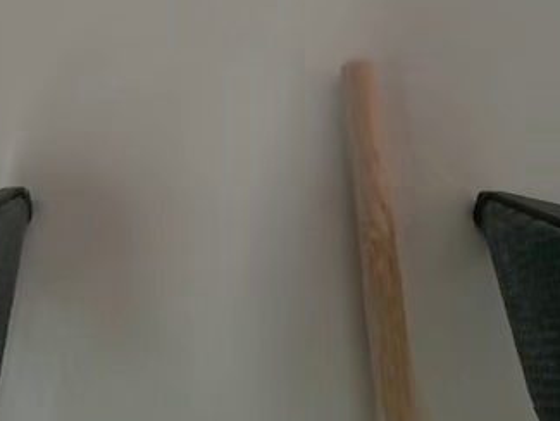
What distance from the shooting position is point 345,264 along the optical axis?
0.112m

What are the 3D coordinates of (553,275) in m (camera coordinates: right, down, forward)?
(0.033, 0.008, 0.088)

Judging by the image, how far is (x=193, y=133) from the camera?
0.358ft

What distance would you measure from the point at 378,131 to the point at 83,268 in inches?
2.03

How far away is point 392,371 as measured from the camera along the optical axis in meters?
0.111

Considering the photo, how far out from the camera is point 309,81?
0.366 ft

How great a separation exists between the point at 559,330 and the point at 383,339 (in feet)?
0.098

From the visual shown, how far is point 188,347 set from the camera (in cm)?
10.9

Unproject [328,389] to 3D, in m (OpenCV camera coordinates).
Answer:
(0.007, 0.028, 0.112)

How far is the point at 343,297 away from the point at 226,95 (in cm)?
3.7

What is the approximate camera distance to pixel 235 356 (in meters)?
0.110

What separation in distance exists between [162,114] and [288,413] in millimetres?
51

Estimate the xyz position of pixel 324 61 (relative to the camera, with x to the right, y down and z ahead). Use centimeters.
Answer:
(0.7, -2.4, 11.2)

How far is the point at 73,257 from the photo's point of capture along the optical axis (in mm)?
106

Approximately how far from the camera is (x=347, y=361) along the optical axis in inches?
4.41

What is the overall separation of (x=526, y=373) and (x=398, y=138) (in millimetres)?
40

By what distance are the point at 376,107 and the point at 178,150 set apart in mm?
33

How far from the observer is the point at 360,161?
11.1 centimetres
